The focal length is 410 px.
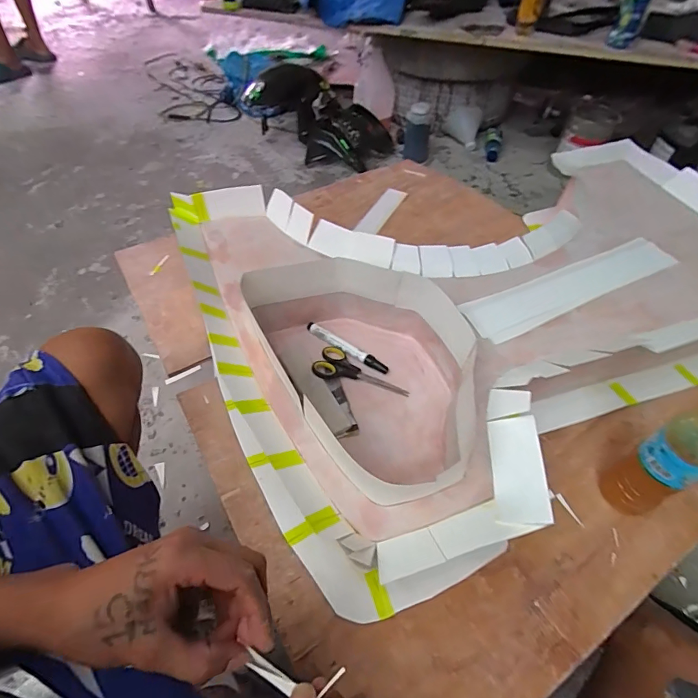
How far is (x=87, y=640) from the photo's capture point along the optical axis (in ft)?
0.781

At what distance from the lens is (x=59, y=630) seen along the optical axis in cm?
24.1

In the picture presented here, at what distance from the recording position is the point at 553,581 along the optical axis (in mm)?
480

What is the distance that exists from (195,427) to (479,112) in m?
1.746

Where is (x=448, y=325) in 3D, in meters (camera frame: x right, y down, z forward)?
(0.136, -0.032, 0.560)

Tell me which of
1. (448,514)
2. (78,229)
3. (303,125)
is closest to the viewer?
(448,514)

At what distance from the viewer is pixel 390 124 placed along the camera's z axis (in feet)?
5.749

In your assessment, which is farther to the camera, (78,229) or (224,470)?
(78,229)

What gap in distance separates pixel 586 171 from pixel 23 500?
100.5 cm

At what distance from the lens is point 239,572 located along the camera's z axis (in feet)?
0.864

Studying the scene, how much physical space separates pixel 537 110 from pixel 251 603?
7.133 ft

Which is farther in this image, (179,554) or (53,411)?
(53,411)

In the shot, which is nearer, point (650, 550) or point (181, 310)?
point (650, 550)

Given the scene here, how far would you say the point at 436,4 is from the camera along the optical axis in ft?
4.573

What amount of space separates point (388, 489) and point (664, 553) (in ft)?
1.274

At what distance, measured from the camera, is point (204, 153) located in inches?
63.71

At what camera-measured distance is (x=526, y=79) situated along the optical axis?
1.660 meters

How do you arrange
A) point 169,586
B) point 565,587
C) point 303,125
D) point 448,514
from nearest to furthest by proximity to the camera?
point 169,586
point 448,514
point 565,587
point 303,125

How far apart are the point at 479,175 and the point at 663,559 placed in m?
1.384

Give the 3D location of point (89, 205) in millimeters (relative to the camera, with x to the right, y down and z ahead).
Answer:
(-875, -483, 1379)

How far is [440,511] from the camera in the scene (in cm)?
40.3

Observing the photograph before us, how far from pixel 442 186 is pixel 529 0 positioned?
2.104ft

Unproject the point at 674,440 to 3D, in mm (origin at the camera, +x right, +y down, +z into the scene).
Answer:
(334, 94, 421)
